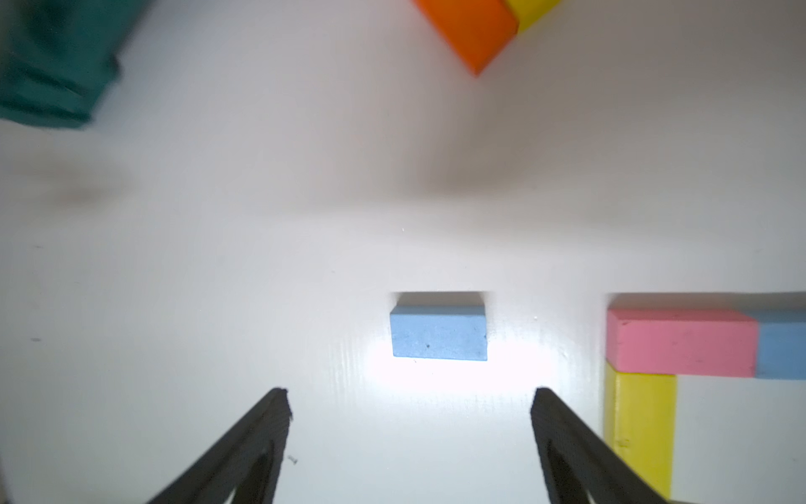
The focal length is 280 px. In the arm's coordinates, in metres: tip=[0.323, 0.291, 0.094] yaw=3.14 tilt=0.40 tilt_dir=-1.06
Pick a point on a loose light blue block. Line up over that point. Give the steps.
Loose light blue block: pixel (438, 332)
Spot straight below the gripper: (434, 321)
Gap right in the image: about 0.002 m
Gap up in the image: about -0.006 m
Image right, in the arm's axes = (cos(yaw), sin(yaw)) = (cos(3.14), sin(3.14)) = (-1.000, 0.002)
Image up, in the arm's axes = (-sin(yaw), cos(yaw)) = (-0.002, -1.000)
Move = gap right * image right + gap up * image up = 0.002 * (-1.000, 0.002) + (-0.006) * (-0.002, -1.000) = (-0.002, 0.006) m
Target = tip + move = (0.323, 0.291) + (-0.002, 0.006) = (0.321, 0.297) m
Distance to move = sqrt((-0.002)^2 + 0.006^2) = 0.006 m
Lined up before moving (within 0.02 m)? 0.006 < 0.02, so yes
